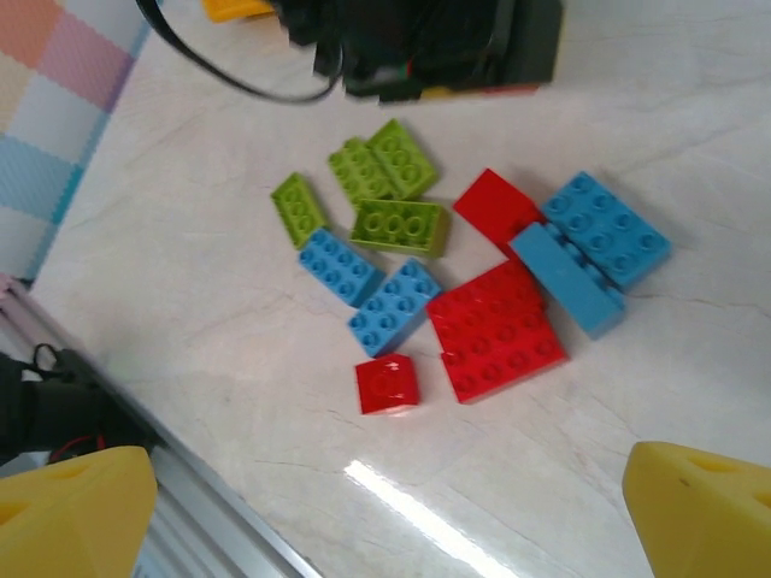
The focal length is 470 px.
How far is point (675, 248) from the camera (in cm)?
24.6
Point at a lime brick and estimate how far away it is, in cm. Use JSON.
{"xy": [407, 228], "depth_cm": 31.0}
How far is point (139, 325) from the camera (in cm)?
46.8
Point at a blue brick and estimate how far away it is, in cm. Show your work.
Pixel: (555, 261)
Edges: (525, 230), (613, 324)
Apparent size = √((613 - 525)² + (324 - 230)²) = 129 px
Actual size ≈ 6.6 cm
Distance = focal length · actual size / apparent size = 470 · 6.6 / 129 = 24.0 cm
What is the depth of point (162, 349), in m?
0.441
